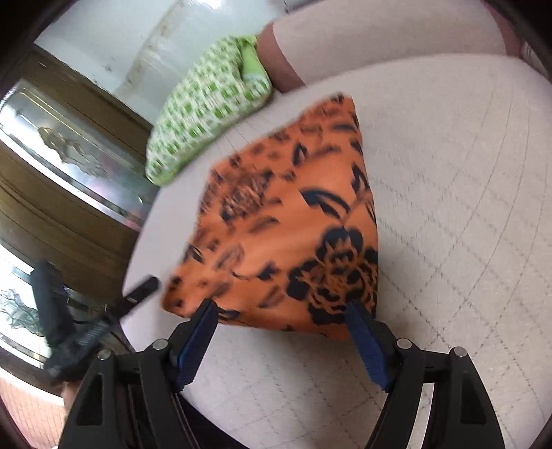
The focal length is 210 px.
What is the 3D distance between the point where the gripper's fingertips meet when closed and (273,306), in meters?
0.02

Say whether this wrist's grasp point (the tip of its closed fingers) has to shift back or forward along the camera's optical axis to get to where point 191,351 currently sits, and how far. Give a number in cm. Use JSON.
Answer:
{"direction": "back", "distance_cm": 5.5}

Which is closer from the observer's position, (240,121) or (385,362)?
(385,362)

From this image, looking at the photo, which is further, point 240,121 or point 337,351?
point 240,121

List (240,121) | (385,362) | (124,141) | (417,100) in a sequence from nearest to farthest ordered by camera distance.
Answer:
(385,362), (417,100), (240,121), (124,141)

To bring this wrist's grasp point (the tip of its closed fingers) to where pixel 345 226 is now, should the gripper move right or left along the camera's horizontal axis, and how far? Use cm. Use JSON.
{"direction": "right", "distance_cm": 4.5}

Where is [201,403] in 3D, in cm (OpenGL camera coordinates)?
(-9.6, -20.0, -19.3)

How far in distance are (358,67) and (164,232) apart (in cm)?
63.0

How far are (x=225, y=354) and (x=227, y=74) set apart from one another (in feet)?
1.90

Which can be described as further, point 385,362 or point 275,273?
point 275,273

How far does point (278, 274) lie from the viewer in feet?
0.52

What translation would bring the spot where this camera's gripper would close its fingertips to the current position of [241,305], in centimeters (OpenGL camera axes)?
(-3.2, -1.4, -3.5)

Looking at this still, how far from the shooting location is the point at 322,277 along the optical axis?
0.14 metres

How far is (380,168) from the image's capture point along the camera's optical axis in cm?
20.8

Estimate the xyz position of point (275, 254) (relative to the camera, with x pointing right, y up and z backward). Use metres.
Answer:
(-0.003, -0.010, -0.167)

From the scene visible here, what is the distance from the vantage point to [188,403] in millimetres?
205

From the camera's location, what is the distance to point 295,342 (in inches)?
6.79

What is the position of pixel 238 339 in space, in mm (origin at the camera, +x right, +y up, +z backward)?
(-44, -105, -209)

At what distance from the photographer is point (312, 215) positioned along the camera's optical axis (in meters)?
0.16

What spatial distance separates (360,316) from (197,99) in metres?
0.60

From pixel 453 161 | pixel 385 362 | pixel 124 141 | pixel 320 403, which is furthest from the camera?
pixel 124 141

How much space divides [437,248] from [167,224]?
0.55 meters

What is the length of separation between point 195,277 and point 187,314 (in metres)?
0.04

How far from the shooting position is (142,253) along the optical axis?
54.5cm

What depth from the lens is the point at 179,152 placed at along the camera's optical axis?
54.3cm

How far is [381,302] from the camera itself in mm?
147

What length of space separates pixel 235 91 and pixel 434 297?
548mm
